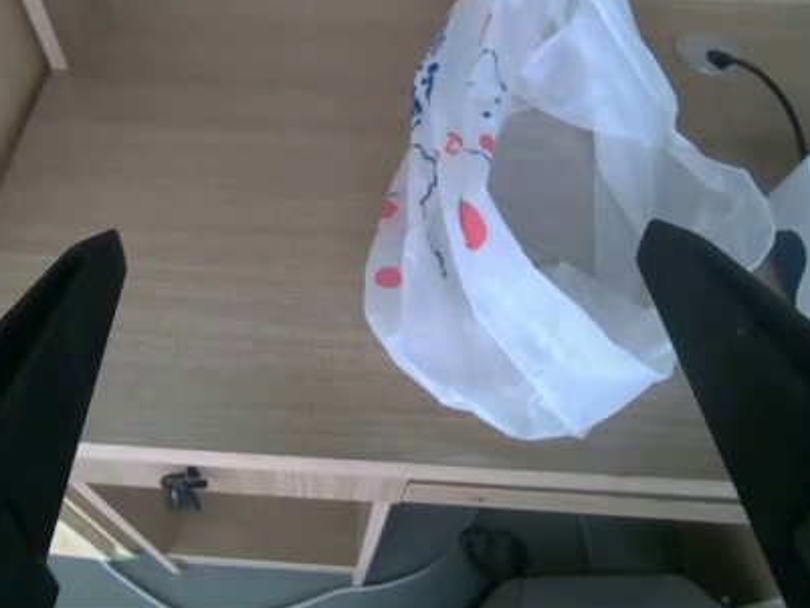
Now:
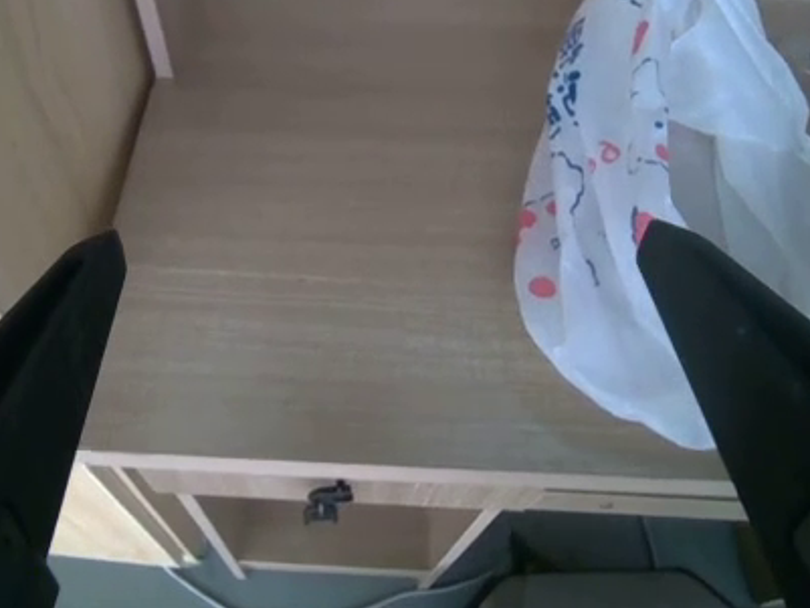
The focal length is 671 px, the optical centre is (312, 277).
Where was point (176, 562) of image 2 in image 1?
[106, 555]
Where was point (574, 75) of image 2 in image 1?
[433, 67]
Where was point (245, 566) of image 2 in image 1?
[177, 560]
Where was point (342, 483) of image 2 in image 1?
[192, 470]
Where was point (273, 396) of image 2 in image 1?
[122, 382]
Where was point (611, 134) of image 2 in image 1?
[457, 125]
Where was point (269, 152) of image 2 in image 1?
[153, 143]
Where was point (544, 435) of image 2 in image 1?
[385, 423]
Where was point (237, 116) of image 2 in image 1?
[126, 107]
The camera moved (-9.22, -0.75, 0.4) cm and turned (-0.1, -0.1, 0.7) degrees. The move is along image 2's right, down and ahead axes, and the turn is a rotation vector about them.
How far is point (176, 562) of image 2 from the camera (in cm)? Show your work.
In image 1: (106, 555)
Lens distortion: small
With the camera's turn undone = (106, 555) rotated by (0.1, 0.1, -0.7) degrees = (111, 556)
Shift in x = 111 − 176 = -65 px
Pixels from centre = 111 − 312 = -201 px
Depth = (focal length × move right − pixels from centre × move ahead) / shift = (671 × (-9.22) − (-201) × 0.4) / (-65) = (-6186.62 − (-80.4)) / (-65) = -6106.22 / (-65) = 93.9 cm
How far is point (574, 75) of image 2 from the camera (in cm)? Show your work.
In image 1: (433, 67)
Lens distortion: small
With the camera's turn undone = (433, 67) rotated by (0.1, 0.1, -0.7) degrees = (432, 64)
Shift in x = 432 − 574 = -142 px
Pixels from centre = 432 − 312 = 120 px
Depth = (focal length × move right − pixels from centre × move ahead) / shift = (671 × (-9.22) − 120 × 0.4) / (-142) = (-6186.62 − 48) / (-142) = -6234.62 / (-142) = 43.9 cm
